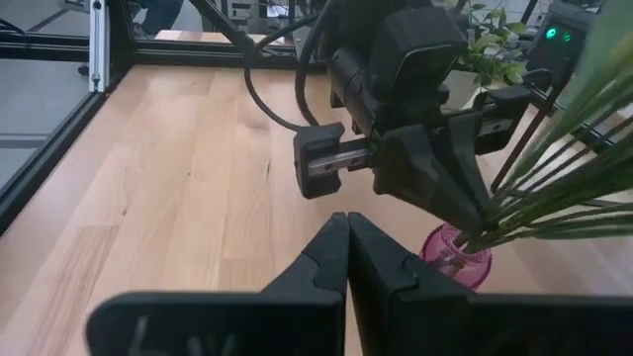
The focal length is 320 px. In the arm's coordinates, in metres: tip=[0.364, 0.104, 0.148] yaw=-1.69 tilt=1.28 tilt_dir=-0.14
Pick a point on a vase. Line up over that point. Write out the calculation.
Vase: pixel (457, 254)
Where the gripper would land: below the picture
Gap right in the picture ~ 0.088 m
Gap up in the picture ~ 0.061 m
Picture right, in the arm's axes = (cos(yaw), sin(yaw)) = (cos(-1.69), sin(-1.69)) = (-0.119, -0.993)
Picture up, in the arm's axes = (-sin(yaw), cos(yaw)) = (0.993, -0.119)
Move = gap right * picture right + gap up * picture up = 0.088 * (-0.119, -0.993) + 0.061 * (0.993, -0.119) = (0.050, -0.095) m
Goal = tip + move = (0.364, 0.104) + (0.050, -0.095) = (0.414, 0.009) m
Distance to move = sqrt(0.050**2 + (-0.095)**2) = 0.107 m
Lined up already (within 0.02 m)? 0.107 >= 0.02, so no
